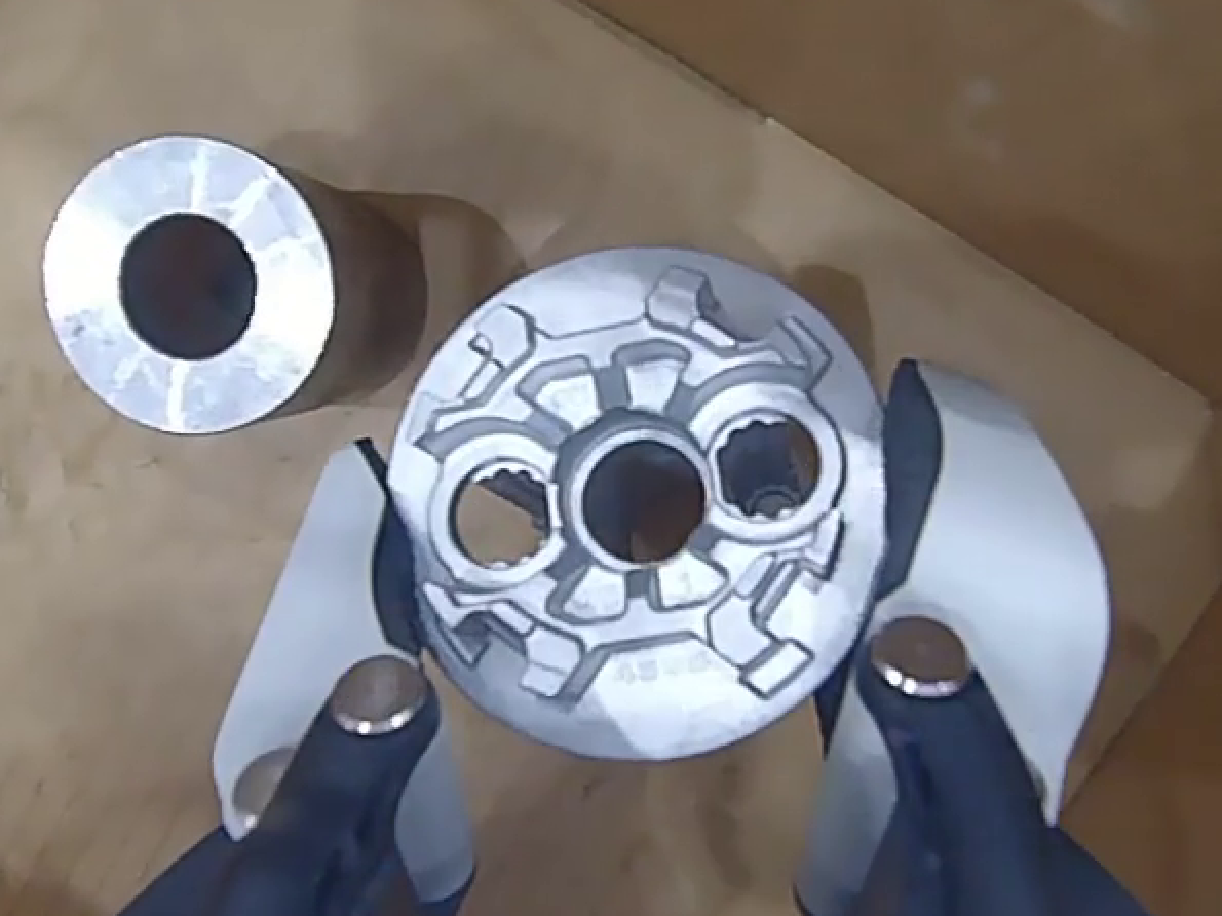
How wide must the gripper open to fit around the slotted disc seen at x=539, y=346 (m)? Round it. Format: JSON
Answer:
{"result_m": 0.05}
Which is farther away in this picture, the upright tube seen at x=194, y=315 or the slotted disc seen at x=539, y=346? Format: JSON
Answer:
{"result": "upright tube"}
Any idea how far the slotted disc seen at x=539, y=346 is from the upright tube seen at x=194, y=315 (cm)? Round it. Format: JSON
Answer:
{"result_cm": 6}
